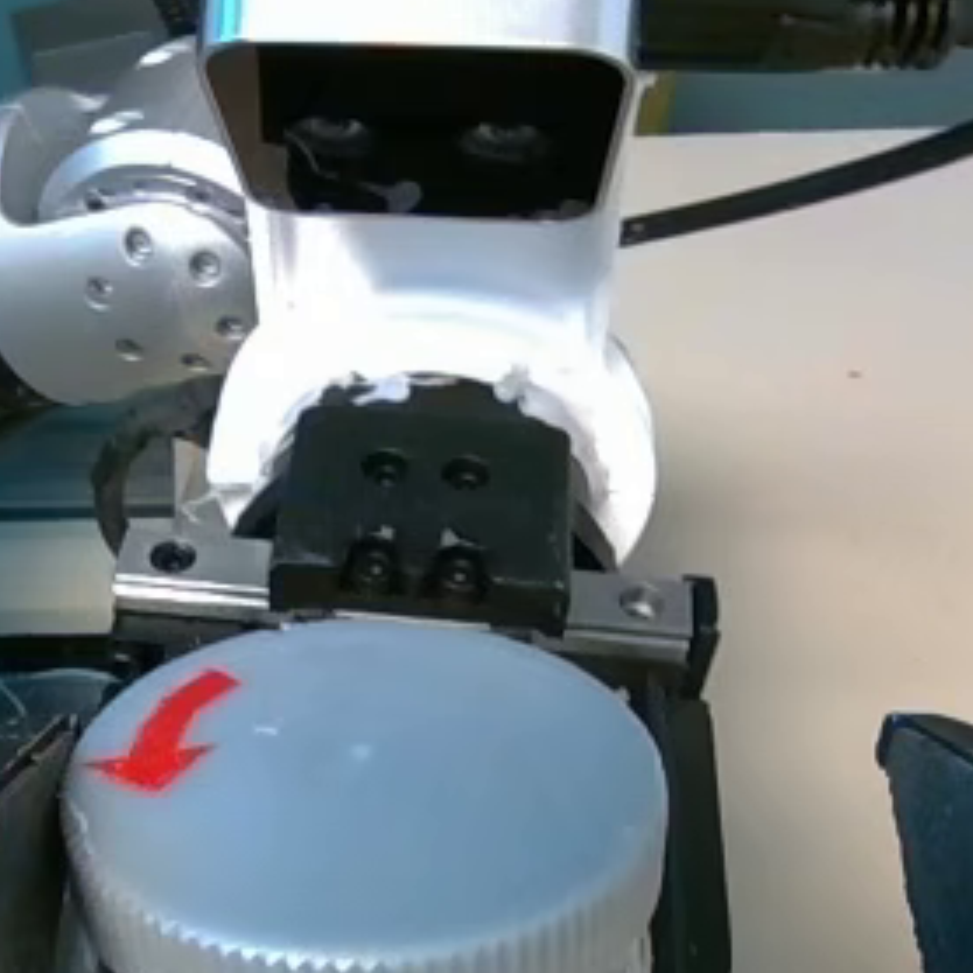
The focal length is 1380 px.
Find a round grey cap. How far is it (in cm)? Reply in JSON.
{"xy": [351, 827], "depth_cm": 10.9}
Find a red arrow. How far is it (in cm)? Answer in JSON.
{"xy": [159, 754], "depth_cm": 11.8}
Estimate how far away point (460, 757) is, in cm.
11.6
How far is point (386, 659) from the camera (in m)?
0.127
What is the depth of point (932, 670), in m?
0.373
